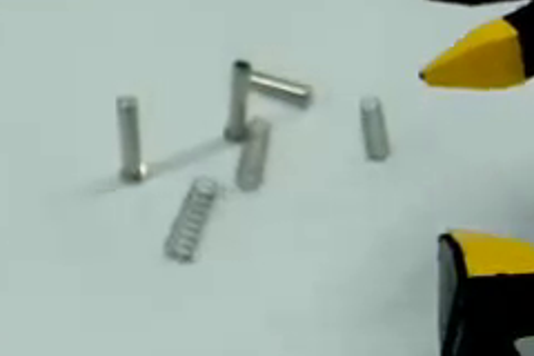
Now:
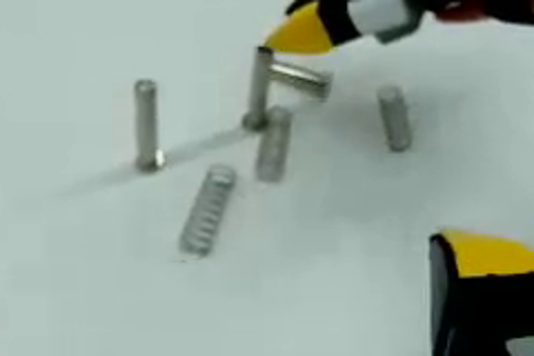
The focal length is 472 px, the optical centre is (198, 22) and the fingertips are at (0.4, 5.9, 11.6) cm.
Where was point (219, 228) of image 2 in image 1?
[201, 236]
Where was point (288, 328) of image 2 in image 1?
[268, 330]
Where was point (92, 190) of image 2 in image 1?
[81, 199]
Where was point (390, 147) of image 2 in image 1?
[369, 156]
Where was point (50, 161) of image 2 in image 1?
[41, 172]
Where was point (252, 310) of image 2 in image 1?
[233, 313]
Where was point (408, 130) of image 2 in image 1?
[386, 139]
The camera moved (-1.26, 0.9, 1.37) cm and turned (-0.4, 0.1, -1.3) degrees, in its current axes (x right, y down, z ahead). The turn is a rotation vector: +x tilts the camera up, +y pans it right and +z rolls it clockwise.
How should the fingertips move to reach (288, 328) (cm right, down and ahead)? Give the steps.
In image 1: (268, 330)
Lens distortion: too large to triangulate
Estimated depth ≈ 17.8 cm
Right of the camera ≈ 4.1 cm
Down from the camera ≈ 13.8 cm
From the fingertips = (right, down, depth) - fingertips = (4.1, 13.8, 17.8) - (0.4, 5.9, 11.6) = (3.7, 7.9, 6.2) cm
Between the fingers? no
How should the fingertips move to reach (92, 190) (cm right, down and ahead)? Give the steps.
In image 1: (81, 199)
Lens distortion: too large to triangulate
Estimated depth ≈ 24.6 cm
Right of the camera ≈ -5.9 cm
Down from the camera ≈ 9.3 cm
From the fingertips = (right, down, depth) - fingertips = (-5.9, 9.3, 24.6) - (0.4, 5.9, 11.6) = (-6.3, 3.4, 13.0) cm
Between the fingers? no
